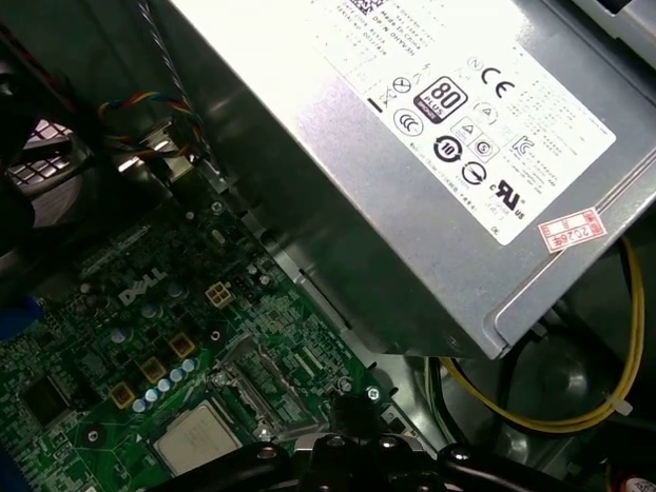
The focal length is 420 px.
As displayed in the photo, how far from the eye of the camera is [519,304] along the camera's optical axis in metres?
0.09

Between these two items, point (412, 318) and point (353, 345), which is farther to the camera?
point (353, 345)

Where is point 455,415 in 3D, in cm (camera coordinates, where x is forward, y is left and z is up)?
(22.7, -7.0, -9.3)

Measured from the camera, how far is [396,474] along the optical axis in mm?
89

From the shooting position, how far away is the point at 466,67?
0.10 m

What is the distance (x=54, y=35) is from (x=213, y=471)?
0.14m

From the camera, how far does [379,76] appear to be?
0.10 metres

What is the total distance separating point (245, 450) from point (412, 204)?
0.07 metres

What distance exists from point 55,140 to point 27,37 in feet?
0.14

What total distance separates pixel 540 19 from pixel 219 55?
0.272ft

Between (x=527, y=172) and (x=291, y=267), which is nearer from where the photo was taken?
(x=527, y=172)

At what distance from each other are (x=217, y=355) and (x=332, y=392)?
0.06 m

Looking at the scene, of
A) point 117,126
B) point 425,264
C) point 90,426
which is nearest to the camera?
point 425,264

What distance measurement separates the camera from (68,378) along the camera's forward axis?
0.691 ft

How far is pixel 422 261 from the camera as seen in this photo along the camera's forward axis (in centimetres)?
9.1

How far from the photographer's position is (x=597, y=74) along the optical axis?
10.5cm

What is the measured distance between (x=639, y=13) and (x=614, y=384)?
0.21m

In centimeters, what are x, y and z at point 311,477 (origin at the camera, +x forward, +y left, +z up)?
(8.6, 0.3, -4.9)

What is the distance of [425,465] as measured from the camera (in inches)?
3.77

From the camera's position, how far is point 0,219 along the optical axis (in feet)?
0.44

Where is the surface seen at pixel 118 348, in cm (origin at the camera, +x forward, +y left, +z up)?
(21.6, 10.9, -5.3)

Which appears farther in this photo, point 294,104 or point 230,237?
point 230,237

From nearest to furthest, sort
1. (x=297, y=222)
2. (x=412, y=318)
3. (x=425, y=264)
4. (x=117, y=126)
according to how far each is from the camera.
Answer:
(x=425, y=264), (x=412, y=318), (x=297, y=222), (x=117, y=126)
